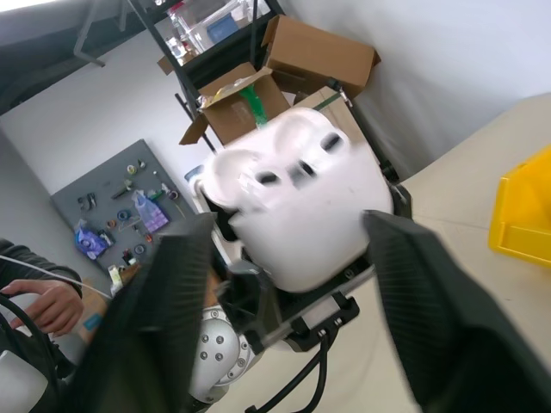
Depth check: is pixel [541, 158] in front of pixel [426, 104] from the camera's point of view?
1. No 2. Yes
2
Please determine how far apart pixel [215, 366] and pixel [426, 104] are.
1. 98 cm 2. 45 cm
1
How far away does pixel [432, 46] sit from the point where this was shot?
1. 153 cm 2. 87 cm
2
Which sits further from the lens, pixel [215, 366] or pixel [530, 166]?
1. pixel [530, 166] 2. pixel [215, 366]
1
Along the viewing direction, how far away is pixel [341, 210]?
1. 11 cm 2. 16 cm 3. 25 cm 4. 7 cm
1
